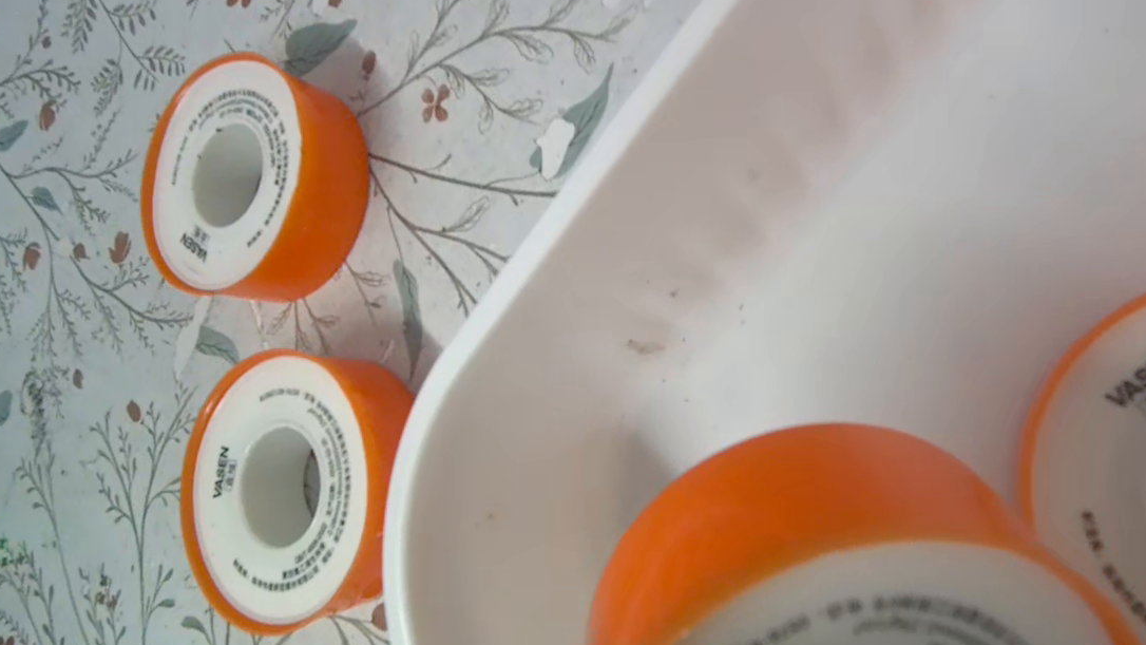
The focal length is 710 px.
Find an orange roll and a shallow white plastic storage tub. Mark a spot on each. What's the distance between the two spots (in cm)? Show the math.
Orange roll: pixel (253, 156), depth ~ 22.1 cm
Shallow white plastic storage tub: pixel (965, 117), depth ~ 16.0 cm
Offset across the image ~ 19.7 cm
Depth offset = 22.1 - 16.0 = 6.1 cm
Total distance = sqrt(offset across the image**2 + depth offset**2) = sqrt(19.7**2 + 6.1**2) = 20.6 cm
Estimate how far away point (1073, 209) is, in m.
0.150
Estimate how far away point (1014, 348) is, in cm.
15.2
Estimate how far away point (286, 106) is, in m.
0.214
